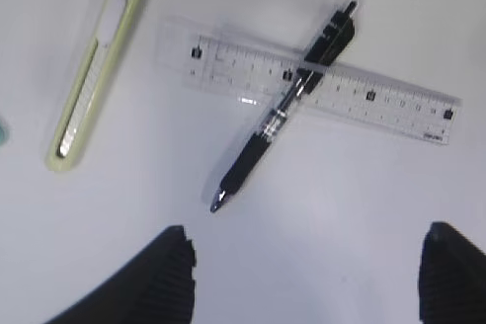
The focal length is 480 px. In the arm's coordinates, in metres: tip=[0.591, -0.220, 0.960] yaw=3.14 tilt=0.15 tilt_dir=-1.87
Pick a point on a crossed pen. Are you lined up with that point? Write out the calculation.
Crossed pen: at (280, 111)
Spot straight below the gripper: (286, 103)
Offset right in the image ≈ -0.004 m
Offset up in the image ≈ -0.004 m
Image right, in the arm's axes = (cos(yaw), sin(yaw)) = (cos(3.14), sin(3.14)) = (-1.000, 0.002)
Image up, in the arm's axes = (-sin(yaw), cos(yaw)) = (-0.002, -1.000)
Move = offset right × image right + offset up × image up = -0.004 × (-1.000, 0.002) + (-0.004) × (-0.002, -1.000) = (0.004, 0.004) m
Goal = tip + move = (0.591, -0.220) + (0.004, 0.004) = (0.595, -0.216) m
Distance to move = √(0.004² + 0.004²) = 0.006 m
Lined up (within 0.02 m)? 0.006 < 0.02, so yes
